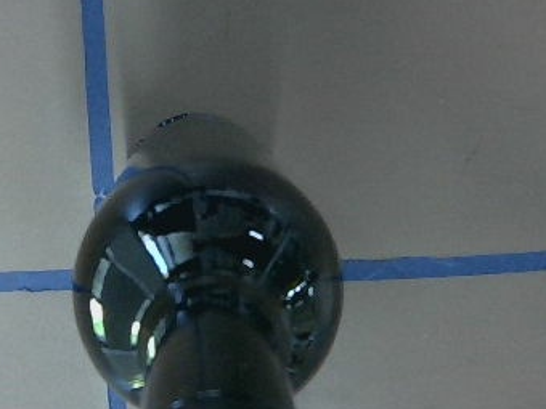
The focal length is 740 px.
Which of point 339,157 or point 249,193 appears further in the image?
point 339,157

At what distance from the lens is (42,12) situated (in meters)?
0.314

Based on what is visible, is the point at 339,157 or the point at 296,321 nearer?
the point at 296,321

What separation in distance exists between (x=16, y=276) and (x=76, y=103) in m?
0.087

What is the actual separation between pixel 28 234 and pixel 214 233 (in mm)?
186

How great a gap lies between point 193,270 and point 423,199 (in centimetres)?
20.5

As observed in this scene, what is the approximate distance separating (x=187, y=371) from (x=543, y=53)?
278mm

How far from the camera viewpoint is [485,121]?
0.351 meters

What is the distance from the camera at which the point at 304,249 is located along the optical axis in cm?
19.1

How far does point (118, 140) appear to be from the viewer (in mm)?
332

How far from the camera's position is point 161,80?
0.328 meters

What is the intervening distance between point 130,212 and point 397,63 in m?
0.189

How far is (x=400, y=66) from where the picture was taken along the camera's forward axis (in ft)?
1.117

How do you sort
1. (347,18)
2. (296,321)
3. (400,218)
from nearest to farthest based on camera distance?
(296,321)
(347,18)
(400,218)

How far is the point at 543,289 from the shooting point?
375mm

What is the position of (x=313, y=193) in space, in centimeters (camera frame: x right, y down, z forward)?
(1.9, -0.5, 34.9)

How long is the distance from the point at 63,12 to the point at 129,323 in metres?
0.185

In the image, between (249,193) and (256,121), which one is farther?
(256,121)

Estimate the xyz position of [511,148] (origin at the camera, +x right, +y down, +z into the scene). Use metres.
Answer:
(0.111, -0.026, 0.356)

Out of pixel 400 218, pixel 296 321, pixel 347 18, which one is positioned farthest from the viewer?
pixel 400 218

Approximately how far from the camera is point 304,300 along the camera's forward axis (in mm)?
188

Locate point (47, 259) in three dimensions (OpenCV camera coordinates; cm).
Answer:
(-10.5, 2.6, 34.0)

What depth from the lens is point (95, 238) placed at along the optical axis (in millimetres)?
193
